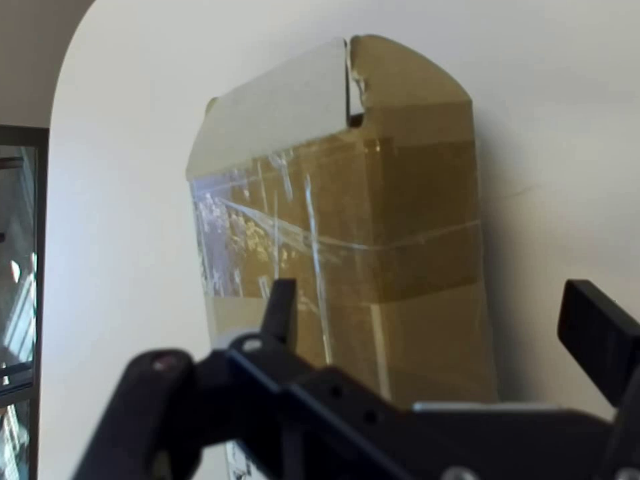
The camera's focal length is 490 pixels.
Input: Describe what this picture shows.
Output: A taped-up brown cardboard box is on a plain white surface, with the black jaws of a gripper in front of it and part of a window at the left edge.
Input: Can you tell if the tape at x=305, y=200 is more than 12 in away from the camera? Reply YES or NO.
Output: NO.
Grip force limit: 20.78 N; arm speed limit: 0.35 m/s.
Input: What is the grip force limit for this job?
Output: 20.78 N
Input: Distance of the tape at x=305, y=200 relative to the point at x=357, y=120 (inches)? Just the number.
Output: 1.4
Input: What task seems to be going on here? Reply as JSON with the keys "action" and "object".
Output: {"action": "approaching, perhaps to grasp", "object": "cardboard box"}
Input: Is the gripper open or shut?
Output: Open
